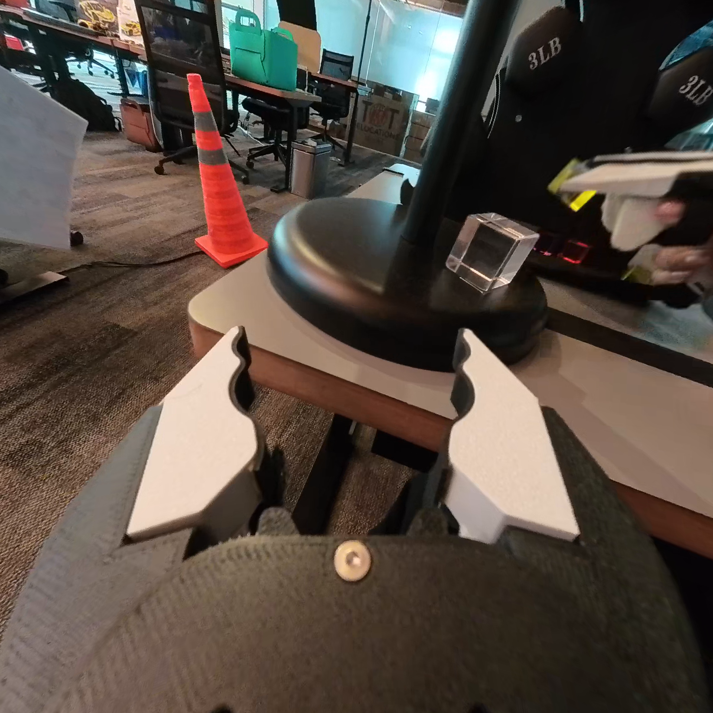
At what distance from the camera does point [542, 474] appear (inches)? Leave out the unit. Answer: 2.7
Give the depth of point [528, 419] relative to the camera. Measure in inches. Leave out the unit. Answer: 3.3
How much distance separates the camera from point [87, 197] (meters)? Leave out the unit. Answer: 1.780
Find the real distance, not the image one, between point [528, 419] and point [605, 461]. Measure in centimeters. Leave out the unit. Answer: 12.9
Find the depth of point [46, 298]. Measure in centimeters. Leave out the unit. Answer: 110.7
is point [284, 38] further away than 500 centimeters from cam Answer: No
